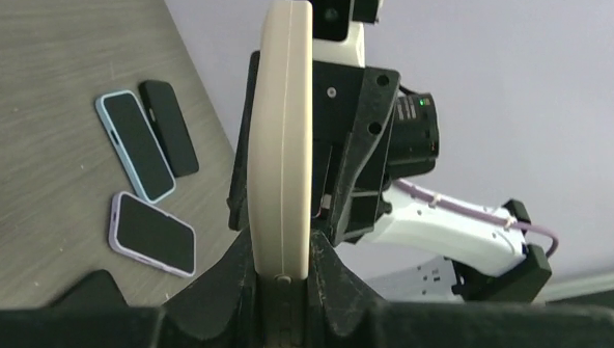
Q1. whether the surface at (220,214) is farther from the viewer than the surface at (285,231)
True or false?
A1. True

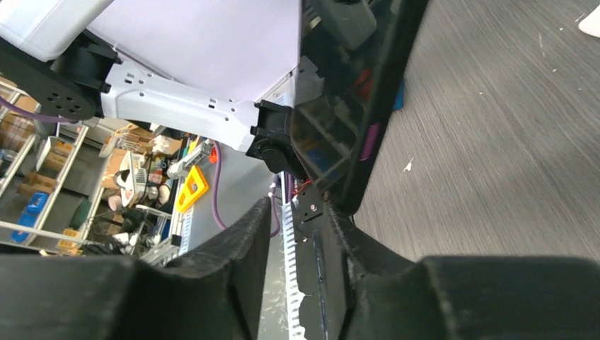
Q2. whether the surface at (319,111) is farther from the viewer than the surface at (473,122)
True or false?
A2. False

